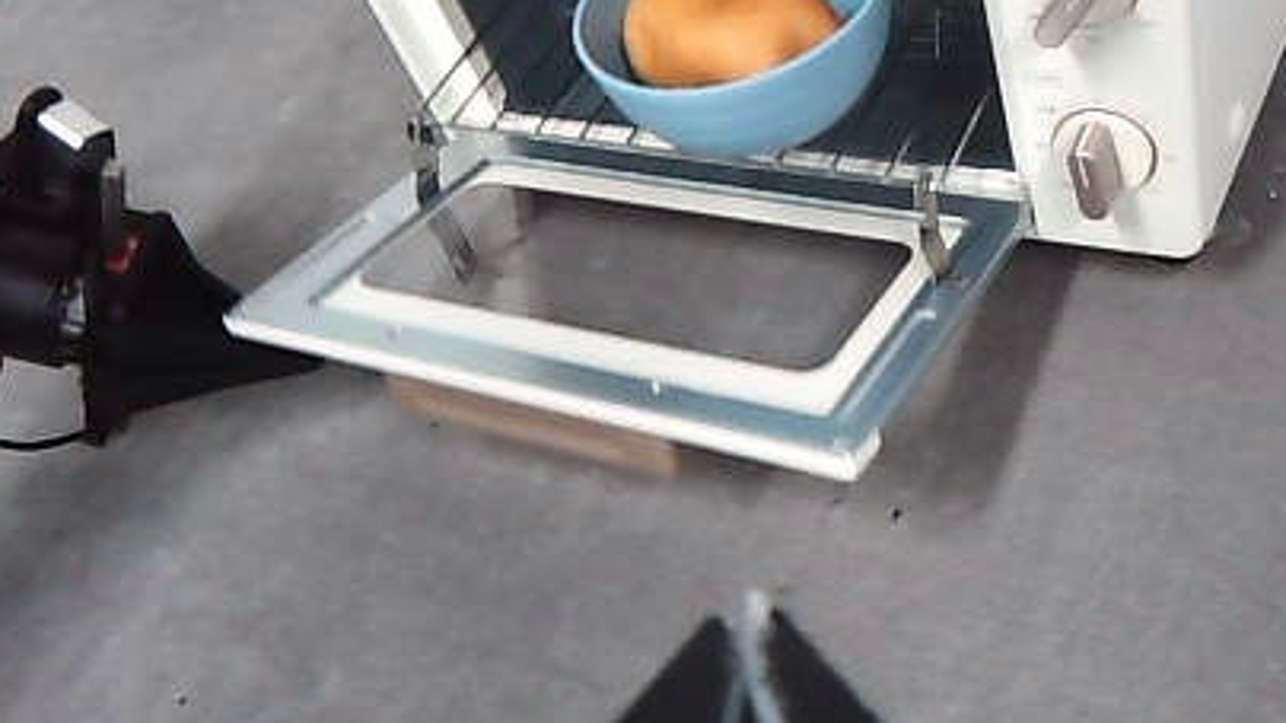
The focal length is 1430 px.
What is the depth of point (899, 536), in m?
0.52
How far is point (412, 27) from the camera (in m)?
0.64
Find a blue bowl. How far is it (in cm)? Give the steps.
Position in the image: (759, 116)
Endpoints: (574, 22), (889, 22)
Span in the image = 889 - 574 = 315 px
True span ≈ 12.2 cm
Depth = focal length · true span / span in the image = 1430 · 12.2 / 315 = 55.4 cm
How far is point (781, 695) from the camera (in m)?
0.11
